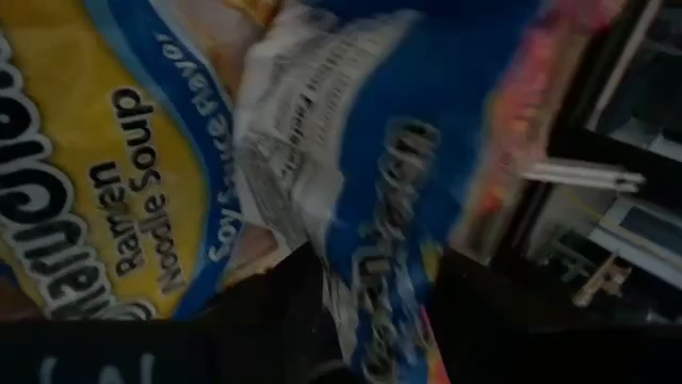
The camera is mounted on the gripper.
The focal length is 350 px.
The photo places the spot at pixel x=518, y=254 at a depth of 57.9 cm.
In camera coordinates, the spot at pixel x=100, y=307 has a depth of 9.9 cm.
The spot at pixel x=191, y=256 lies at roughly 11.8 cm from the camera.
The vector from the spot at pixel x=162, y=180 to the spot at pixel x=327, y=207 has a length of 5.0 cm.
Relative to the camera, the spot at pixel x=327, y=207 sits at a depth of 8.7 cm.
The range from the camera to the spot at pixel x=665, y=171 is 36.2 cm.
The camera sees the spot at pixel x=162, y=180 at a depth of 9.9 cm.
